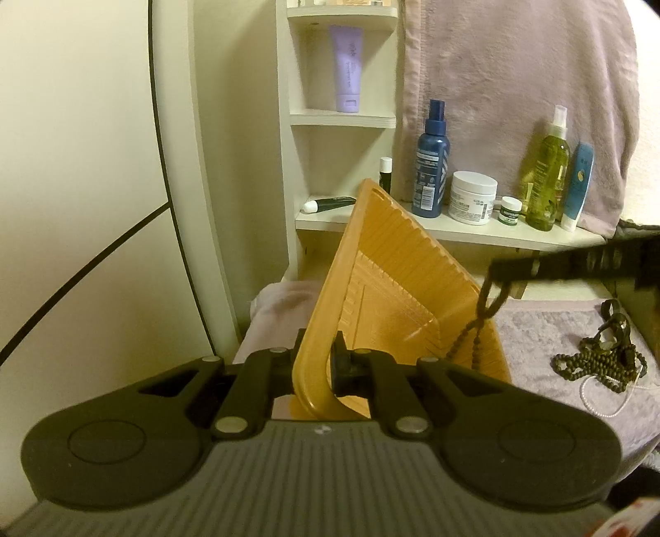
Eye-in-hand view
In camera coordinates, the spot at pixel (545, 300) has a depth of 407 mm.
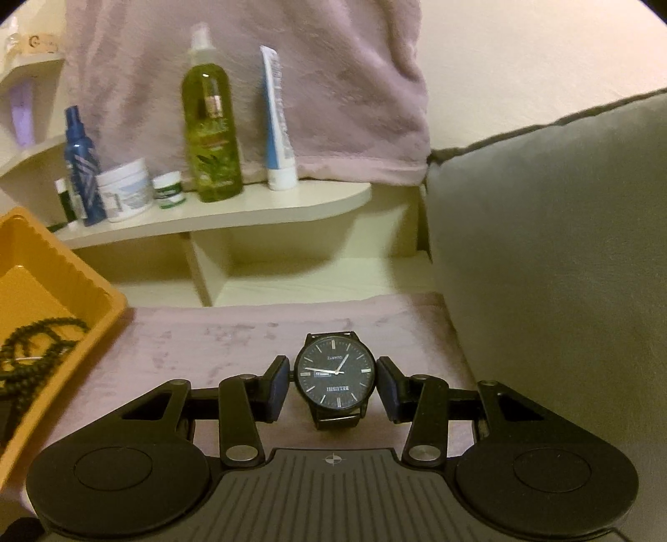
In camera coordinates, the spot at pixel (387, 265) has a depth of 374 mm.
